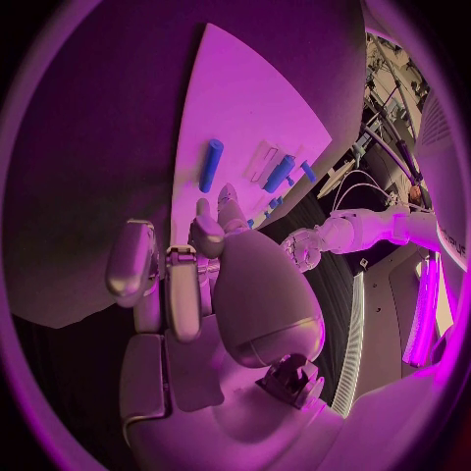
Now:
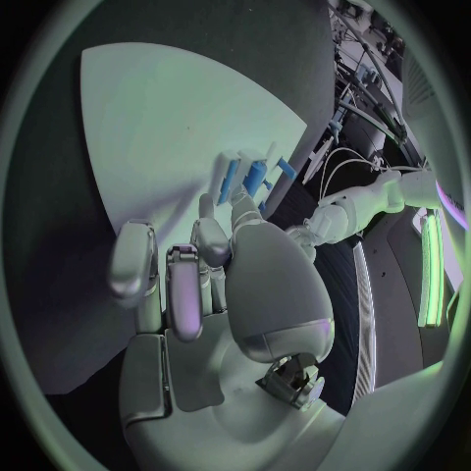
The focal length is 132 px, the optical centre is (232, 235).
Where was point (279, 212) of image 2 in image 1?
[290, 216]
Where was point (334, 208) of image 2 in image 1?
[343, 221]
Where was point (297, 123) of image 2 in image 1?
[324, 135]
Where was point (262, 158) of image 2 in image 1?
[292, 155]
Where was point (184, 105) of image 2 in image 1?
[254, 95]
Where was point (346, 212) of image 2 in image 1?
[354, 228]
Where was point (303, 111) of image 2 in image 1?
[331, 127]
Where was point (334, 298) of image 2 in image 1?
[326, 316]
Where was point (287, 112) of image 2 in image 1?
[318, 124]
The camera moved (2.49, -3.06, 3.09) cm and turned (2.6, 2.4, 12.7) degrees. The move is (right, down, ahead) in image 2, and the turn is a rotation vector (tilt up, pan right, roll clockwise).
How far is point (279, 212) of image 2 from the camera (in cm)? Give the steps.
Match in image 1: (290, 216)
Lens distortion: small
Corrected for the turn = (290, 216) rotated by (-2.6, -2.4, -12.7) degrees = (278, 211)
Shift in x = 278 − 279 = -1 px, too small to triangulate
Estimated depth ≈ 149.3 cm
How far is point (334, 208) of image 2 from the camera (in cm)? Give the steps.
Match in image 1: (343, 221)
Lens distortion: too large to triangulate
Estimated depth ≈ 28.0 cm
